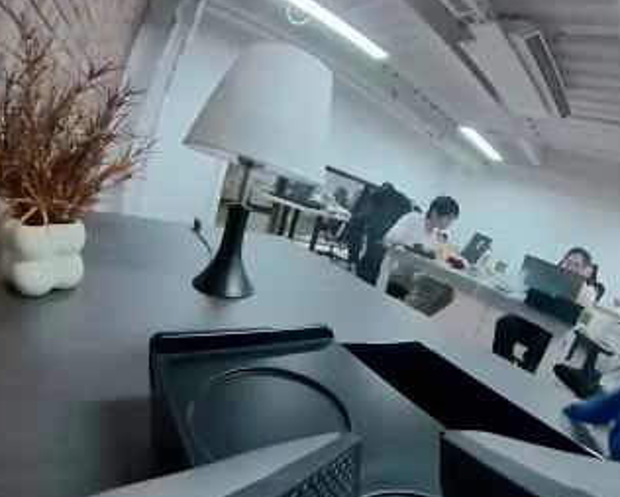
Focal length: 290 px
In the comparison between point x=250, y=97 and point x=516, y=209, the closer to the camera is point x=250, y=97.
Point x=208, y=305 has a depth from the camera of 0.42 m.
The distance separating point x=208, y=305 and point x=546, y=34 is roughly 3.08 m.
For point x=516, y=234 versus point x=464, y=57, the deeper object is point x=516, y=234.
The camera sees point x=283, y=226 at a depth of 3.65 m.
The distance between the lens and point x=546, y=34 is 1.71 m.
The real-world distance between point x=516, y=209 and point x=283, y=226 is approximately 3.29 m.
